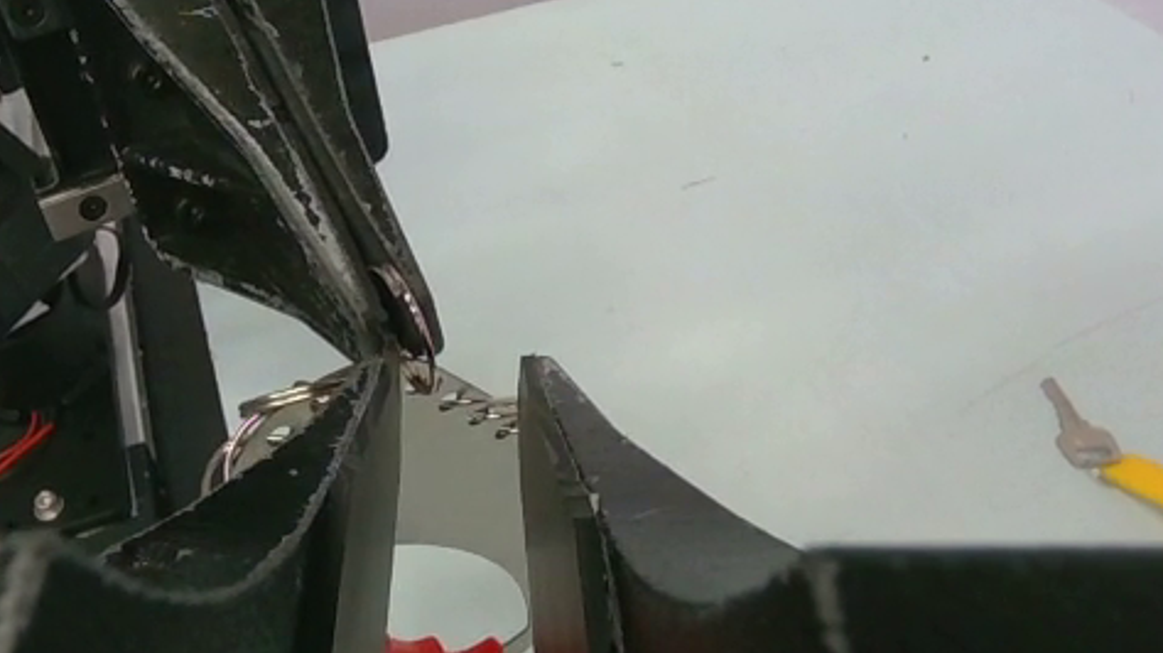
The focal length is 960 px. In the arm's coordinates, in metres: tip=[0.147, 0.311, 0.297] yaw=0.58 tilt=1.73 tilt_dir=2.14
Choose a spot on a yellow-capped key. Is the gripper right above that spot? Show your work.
Yellow-capped key: at (1142, 482)
Spot straight below the gripper: (462, 428)
Gap right in the picture ~ 0.287 m
Gap up in the picture ~ 0.153 m, ignoring height (the point only appears below the landing spot because of the viewpoint)
Picture right, in the arm's axes = (cos(yaw), sin(yaw)) = (cos(0.58), sin(0.58)) = (0.836, 0.548)
Picture up, in the arm's axes = (-sin(yaw), cos(yaw)) = (-0.548, 0.836)
Move = gap right * picture right + gap up * picture up = 0.287 * (0.836, 0.548) + 0.153 * (-0.548, 0.836) = (0.156, 0.285) m
New position = tip + move = (0.147, 0.311) + (0.156, 0.285) = (0.303, 0.596) m
Length of the move = sqrt(0.156**2 + 0.285**2) = 0.325 m
Lined up (within 0.02 m)? 0.325 >= 0.02, so no
